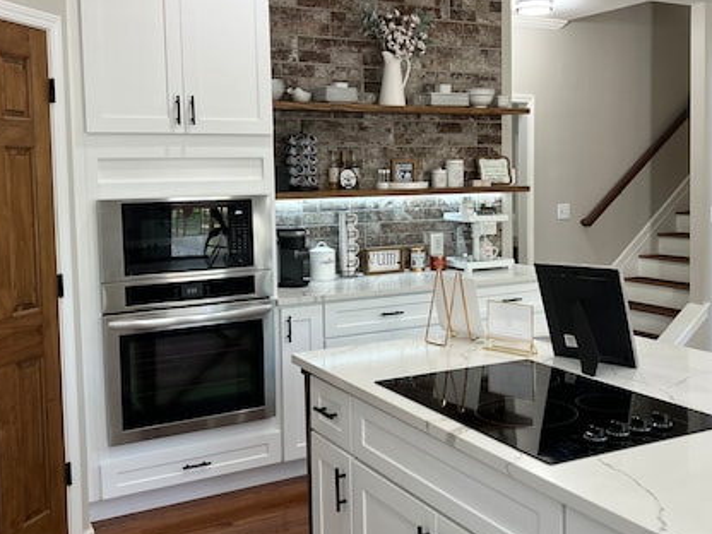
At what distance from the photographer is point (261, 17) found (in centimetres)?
381

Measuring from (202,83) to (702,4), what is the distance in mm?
4038

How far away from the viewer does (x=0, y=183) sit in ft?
9.55

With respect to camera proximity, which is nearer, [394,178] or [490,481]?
[490,481]

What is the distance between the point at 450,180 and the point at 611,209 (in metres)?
2.60

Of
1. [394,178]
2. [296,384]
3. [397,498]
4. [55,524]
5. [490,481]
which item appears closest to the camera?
[490,481]

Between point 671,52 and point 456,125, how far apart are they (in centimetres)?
314

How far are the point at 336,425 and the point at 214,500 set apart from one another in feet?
5.62

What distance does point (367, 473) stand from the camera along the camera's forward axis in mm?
2256

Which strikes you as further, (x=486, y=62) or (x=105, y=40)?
(x=486, y=62)

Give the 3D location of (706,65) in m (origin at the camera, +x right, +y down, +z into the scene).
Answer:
(2.59, -1.49, 5.83)

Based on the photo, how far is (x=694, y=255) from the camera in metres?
6.08

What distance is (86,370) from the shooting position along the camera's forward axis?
353 cm

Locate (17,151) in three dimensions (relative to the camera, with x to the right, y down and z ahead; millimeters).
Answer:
(-1238, -425, 2994)

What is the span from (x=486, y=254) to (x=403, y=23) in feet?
4.72

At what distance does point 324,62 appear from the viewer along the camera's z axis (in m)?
4.47

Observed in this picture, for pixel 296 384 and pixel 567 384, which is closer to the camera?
pixel 567 384

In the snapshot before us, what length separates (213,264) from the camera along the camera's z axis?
147 inches

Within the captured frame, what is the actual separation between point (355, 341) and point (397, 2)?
2030 millimetres

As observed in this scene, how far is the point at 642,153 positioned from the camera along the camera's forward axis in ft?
22.8

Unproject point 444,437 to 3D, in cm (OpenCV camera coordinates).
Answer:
(20, 39, 184)

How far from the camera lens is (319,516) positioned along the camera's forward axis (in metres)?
2.59

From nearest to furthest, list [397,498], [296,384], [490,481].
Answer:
1. [490,481]
2. [397,498]
3. [296,384]
